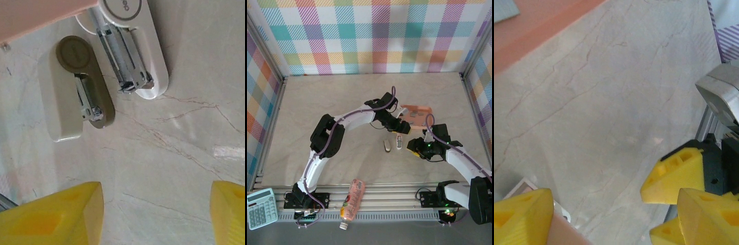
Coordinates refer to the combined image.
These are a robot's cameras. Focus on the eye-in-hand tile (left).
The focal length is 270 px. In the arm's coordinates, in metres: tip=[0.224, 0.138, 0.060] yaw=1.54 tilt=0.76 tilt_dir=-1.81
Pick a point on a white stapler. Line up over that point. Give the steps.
White stapler: pixel (133, 38)
Where the gripper would land: (229, 141)
Gap right in the picture ≈ -0.046 m
Gap up in the picture ≈ 0.047 m
Picture right, in the arm's axes = (cos(yaw), sin(yaw)) = (cos(1.54), sin(1.54)) = (0.031, 1.000)
Picture up, in the arm's axes = (-sin(yaw), cos(yaw)) = (-1.000, 0.031)
Move = gap right * picture right + gap up * picture up = -0.046 * (0.031, 1.000) + 0.047 * (-1.000, 0.031) = (-0.048, -0.045) m
Goal = tip + move = (0.224, 0.138) + (-0.048, -0.045) = (0.176, 0.093) m
Length of the move = sqrt((-0.048)^2 + (-0.045)^2) = 0.066 m
Lined up before the move (within 0.02 m)? 0.066 >= 0.02, so no
